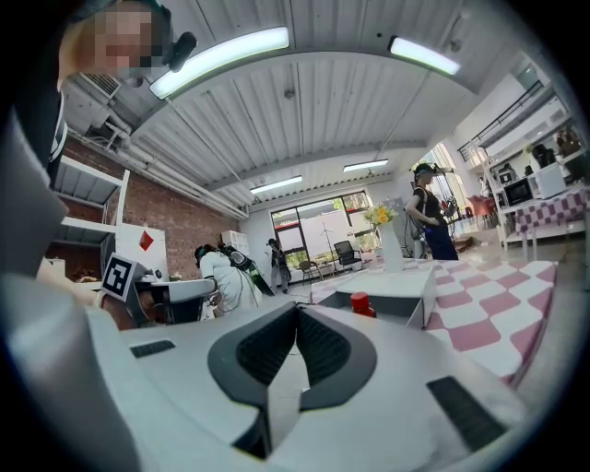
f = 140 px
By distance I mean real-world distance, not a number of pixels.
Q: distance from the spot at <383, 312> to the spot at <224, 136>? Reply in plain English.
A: As the crow flies, the spot at <383, 312> to the spot at <224, 136> is 2.66 m.
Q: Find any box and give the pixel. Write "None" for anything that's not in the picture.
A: <405, 297>
